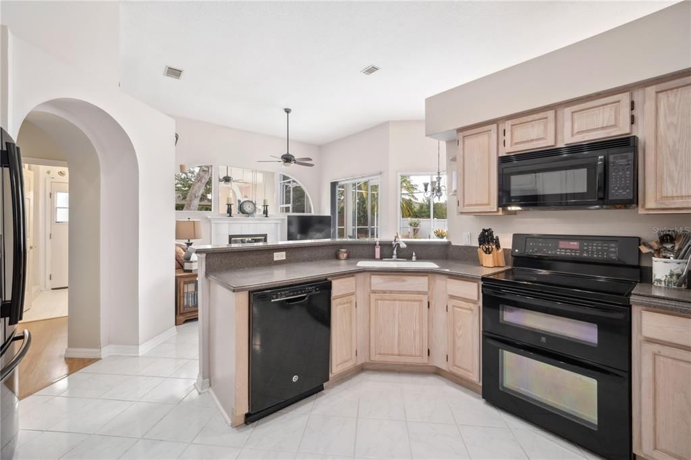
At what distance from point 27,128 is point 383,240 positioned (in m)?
4.08

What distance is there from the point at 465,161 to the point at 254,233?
4894mm

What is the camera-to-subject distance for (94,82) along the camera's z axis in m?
2.43

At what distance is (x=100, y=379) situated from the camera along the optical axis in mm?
2463

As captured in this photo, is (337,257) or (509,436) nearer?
(509,436)

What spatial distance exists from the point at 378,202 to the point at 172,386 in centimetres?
484

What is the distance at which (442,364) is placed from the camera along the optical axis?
2.46m

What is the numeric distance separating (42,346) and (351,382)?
3186 mm

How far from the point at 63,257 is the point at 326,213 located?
5.21m

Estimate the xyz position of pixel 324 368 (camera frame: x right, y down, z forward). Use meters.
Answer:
(-0.15, 1.03, 2.25)

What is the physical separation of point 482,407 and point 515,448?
0.40 m

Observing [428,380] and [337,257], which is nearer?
[428,380]

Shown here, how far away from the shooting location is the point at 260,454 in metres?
1.67

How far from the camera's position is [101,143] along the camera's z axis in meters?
2.82

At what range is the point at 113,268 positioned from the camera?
295cm

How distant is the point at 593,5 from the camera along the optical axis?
103 inches

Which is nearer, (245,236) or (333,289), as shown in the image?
(333,289)

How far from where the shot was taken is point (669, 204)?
5.74ft

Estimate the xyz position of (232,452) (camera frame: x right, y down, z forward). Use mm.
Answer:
(-627, 1236, 1682)

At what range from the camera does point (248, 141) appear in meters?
6.49

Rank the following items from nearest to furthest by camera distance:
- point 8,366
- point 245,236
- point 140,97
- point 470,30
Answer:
point 8,366
point 470,30
point 140,97
point 245,236

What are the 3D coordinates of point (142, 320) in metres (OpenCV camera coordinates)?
(-1.99, 0.88, 2.96)

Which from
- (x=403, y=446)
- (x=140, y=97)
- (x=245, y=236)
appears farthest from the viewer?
(x=245, y=236)
